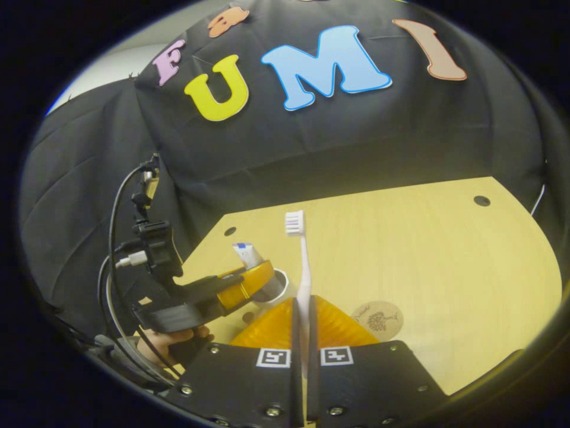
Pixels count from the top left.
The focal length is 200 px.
[request] Estimate the extra distance from the camera to pixel <231, 133> compared with the coaster at <376, 320>.
[1] 10 inches
[2] 18 inches
[reply] 2
[request] So is the cup at <278, 283> further from the camera than 5 inches, would you say?
[1] No
[2] Yes
[reply] 2
[request] Compute the depth of the toothbrush at <306, 283> in camera coordinates.
[1] 6 inches
[2] 4 inches
[3] 9 inches
[reply] 1
[request] The desktop at <427, 261> — depth?
[1] 11 inches
[2] 20 inches
[3] 6 inches
[4] 3 inches
[reply] 1
[request] For this image, determine the depth of pixel <188, 205>.
[1] 28 inches
[2] 39 inches
[reply] 2
[request] How far is pixel <384, 184> from where the picture was taken?
[1] 33 inches
[2] 22 inches
[reply] 2
[request] Depth reading at pixel <196, 110>?
[1] 15 inches
[2] 5 inches
[3] 9 inches
[4] 26 inches
[reply] 4
